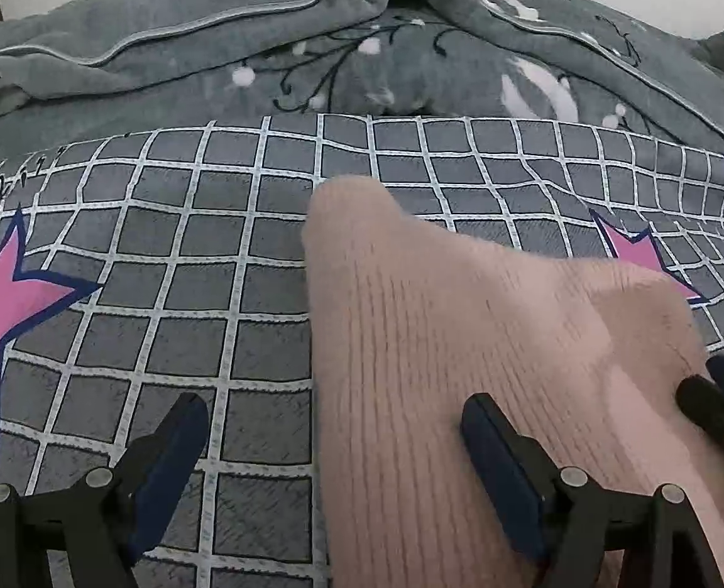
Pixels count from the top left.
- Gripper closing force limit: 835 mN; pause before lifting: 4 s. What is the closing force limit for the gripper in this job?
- 835 mN
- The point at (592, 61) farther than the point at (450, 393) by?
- 17.0cm.
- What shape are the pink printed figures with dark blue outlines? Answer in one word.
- Star
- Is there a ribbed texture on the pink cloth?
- Yes, the pink cloth has a ribbed texture.
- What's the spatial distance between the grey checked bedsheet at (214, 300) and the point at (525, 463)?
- 16.4cm.
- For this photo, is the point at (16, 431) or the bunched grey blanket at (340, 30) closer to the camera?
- The point at (16, 431).
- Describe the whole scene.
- A pinkish ribbed cloth item lies on a grey sheet with a light grid pattern and pink stars. Grey bedding with a plant design is bunched up behind it. Dark gripper fingers reach in from the bottom and right edges.
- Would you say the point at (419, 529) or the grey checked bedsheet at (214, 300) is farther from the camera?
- The grey checked bedsheet at (214, 300).
